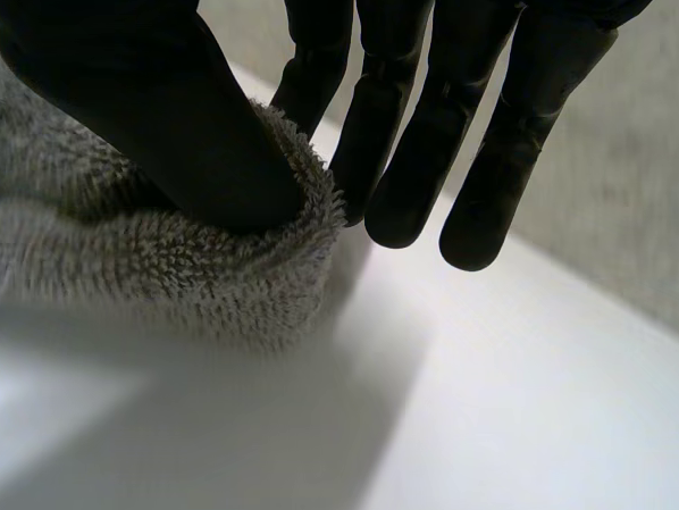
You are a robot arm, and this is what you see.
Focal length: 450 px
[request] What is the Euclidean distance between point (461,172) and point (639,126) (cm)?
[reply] 20.7 cm
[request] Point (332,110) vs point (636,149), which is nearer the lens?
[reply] point (636,149)
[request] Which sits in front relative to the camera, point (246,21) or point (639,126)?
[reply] point (639,126)
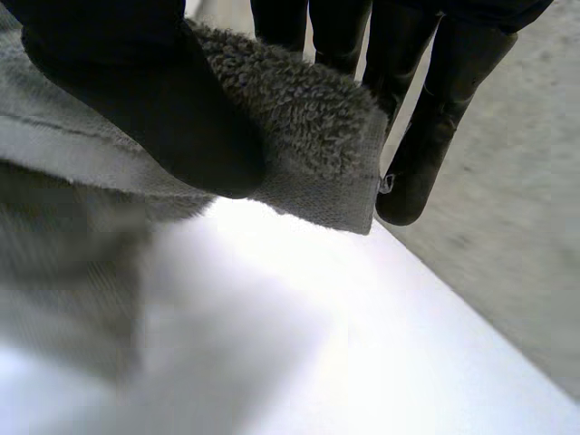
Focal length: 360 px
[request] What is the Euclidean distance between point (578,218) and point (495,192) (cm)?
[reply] 11.2 cm
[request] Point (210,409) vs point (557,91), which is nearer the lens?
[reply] point (210,409)
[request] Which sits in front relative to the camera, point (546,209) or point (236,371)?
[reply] point (236,371)
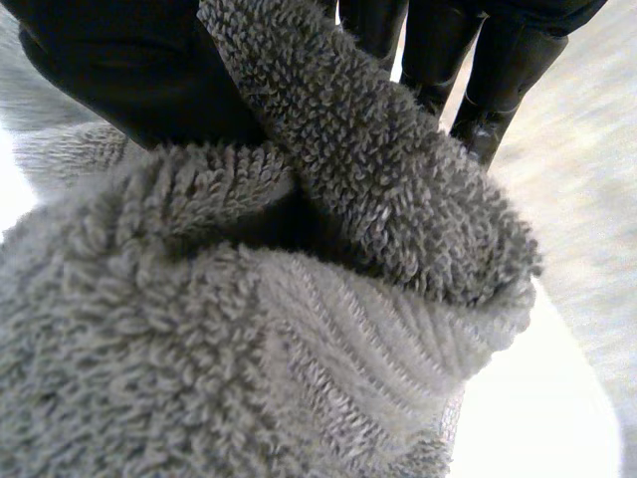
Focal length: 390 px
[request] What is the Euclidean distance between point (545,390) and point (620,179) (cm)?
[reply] 30.4 cm
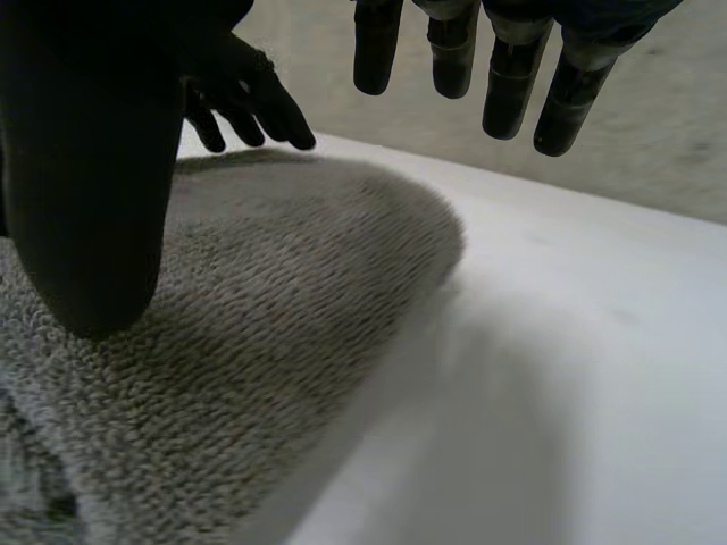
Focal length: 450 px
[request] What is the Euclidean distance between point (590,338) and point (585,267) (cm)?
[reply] 10.5 cm
